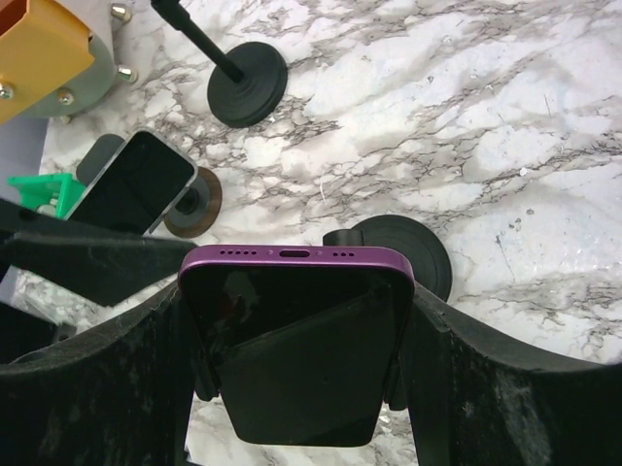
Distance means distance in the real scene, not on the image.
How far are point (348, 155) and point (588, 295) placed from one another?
25.0 centimetres

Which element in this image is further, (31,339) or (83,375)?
(31,339)

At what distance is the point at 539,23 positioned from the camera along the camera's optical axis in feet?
1.160

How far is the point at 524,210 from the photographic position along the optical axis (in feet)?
1.081

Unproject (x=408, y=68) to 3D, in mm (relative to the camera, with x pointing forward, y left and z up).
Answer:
(400, -100, 177)

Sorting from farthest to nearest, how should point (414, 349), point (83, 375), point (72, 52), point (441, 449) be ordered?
point (72, 52) > point (414, 349) > point (441, 449) > point (83, 375)

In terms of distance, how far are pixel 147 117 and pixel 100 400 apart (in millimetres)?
561

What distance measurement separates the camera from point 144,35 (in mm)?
597

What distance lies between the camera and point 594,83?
32.6 cm

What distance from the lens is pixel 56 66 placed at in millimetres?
462

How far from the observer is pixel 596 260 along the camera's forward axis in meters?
0.301

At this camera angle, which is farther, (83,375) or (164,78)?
(164,78)

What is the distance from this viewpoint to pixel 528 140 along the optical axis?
0.339m

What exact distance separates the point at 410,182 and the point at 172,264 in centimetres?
25.7

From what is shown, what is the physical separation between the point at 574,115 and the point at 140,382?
384 millimetres

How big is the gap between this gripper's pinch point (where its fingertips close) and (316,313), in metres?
0.030

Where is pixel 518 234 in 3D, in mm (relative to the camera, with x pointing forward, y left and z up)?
(328, -177, 1)

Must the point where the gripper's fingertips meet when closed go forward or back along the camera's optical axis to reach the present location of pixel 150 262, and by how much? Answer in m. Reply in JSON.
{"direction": "forward", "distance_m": 0.039}

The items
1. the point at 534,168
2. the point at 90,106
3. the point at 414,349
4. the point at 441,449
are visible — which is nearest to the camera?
the point at 441,449

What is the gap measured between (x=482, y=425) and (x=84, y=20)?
595 mm

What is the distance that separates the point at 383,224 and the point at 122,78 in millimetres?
466

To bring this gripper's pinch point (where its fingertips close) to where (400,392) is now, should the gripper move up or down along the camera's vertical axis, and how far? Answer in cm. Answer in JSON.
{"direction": "down", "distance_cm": 4.0}

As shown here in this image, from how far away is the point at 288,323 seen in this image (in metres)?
0.124

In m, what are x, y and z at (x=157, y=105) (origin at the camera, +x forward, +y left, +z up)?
(0.550, 0.227, 0.190)

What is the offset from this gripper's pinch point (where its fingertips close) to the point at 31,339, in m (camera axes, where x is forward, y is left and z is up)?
(0.046, 0.141, -0.034)

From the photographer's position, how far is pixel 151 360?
9.5 cm

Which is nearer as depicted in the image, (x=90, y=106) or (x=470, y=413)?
(x=470, y=413)
